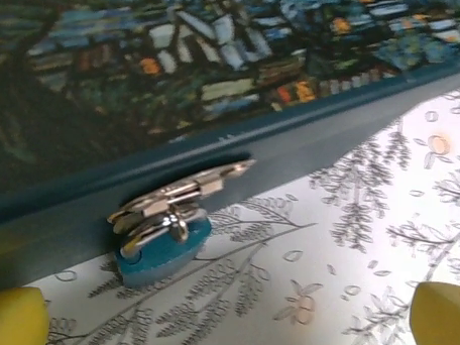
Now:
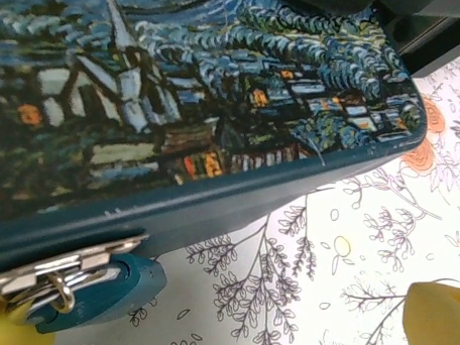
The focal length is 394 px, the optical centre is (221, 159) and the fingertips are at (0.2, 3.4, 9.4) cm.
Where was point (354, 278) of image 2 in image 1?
[450, 175]
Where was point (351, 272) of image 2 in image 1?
[447, 169]
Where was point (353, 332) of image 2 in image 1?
[446, 221]
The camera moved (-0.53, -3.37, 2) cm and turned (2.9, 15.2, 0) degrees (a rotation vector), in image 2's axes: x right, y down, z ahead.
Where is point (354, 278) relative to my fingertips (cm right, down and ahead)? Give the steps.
In image 1: (450, 175)
Lens distortion: small
With the camera's turn undone = (450, 175) rotated by (-2.9, -15.2, 0) degrees = (327, 192)
Disparity in y = 192 - 278 = -86 px
Pixels from centre = 192 - 159 = 33 px
Depth = (focal length * move down - pixels from centre * move ahead) / disparity = (394 * (-3.37) - 33 * 2) / (-86) = (-1327.78 - 66) / (-86) = -1393.78 / (-86) = 16.2 cm
Right of the camera = (x - centre x) * depth / focal length = (354 - 221) * 16.2 / 394 = 5.5 cm
Down from the camera = (y - centre y) * depth / focal length = (278 - 159) * 16.2 / 394 = 4.9 cm
Offset = (right, down, depth) - fingertips = (5.5, 4.9, 16.2) - (0.2, 3.4, 9.4) = (5.3, 1.5, 6.8) cm
Between the fingers? no
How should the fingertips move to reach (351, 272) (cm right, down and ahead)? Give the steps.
In image 1: (447, 169)
Lens distortion: small
With the camera's turn undone = (447, 169) rotated by (-2.9, -15.2, 0) degrees = (324, 187)
Disparity in y = 187 - 272 = -85 px
Pixels from centre = 187 - 159 = 28 px
Depth = (focal length * move down - pixels from centre * move ahead) / disparity = (394 * (-3.37) - 28 * 2) / (-85) = (-1327.78 - 56) / (-85) = -1383.78 / (-85) = 16.3 cm
Right of the camera = (x - centre x) * depth / focal length = (351 - 221) * 16.3 / 394 = 5.4 cm
Down from the camera = (y - centre y) * depth / focal length = (272 - 159) * 16.3 / 394 = 4.7 cm
Offset = (right, down, depth) - fingertips = (5.4, 4.7, 16.3) - (0.2, 3.4, 9.4) = (5.2, 1.3, 6.9) cm
Between the fingers? no
